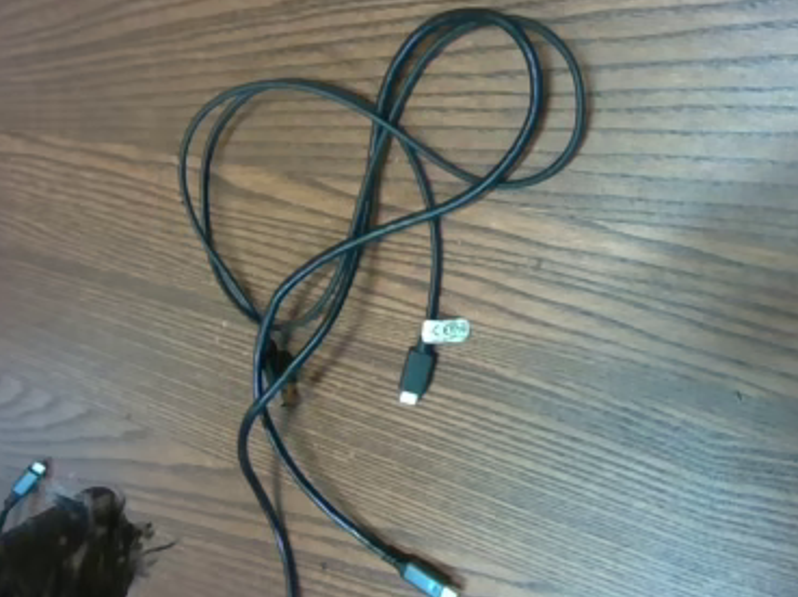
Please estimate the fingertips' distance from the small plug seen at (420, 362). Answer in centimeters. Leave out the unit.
22.2
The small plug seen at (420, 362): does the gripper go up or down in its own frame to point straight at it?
down
